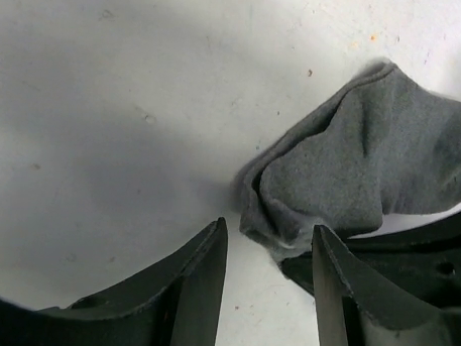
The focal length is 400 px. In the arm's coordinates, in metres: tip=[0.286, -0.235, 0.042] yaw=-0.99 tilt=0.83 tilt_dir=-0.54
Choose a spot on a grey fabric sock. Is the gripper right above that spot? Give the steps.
Grey fabric sock: at (388, 146)
Where the gripper would land: (219, 196)
Gap right in the image: about 0.109 m
Gap up in the image: about -0.008 m, ignoring height (the point only appears above the landing spot because of the viewpoint)
Image right, in the arm's axes = (cos(yaw), sin(yaw)) = (cos(-0.99), sin(-0.99)) = (0.549, -0.836)
Image up, in the arm's axes = (-sin(yaw), cos(yaw)) = (0.836, 0.549)
Move = gap right * image right + gap up * image up = 0.109 * (0.549, -0.836) + (-0.008) * (0.836, 0.549) = (0.053, -0.096) m
New position = tip + move = (0.286, -0.235) + (0.053, -0.096) = (0.339, -0.331) m
Distance to move = sqrt(0.053^2 + (-0.096)^2) = 0.110 m
Lined up (within 0.02 m)? 0.110 >= 0.02, so no
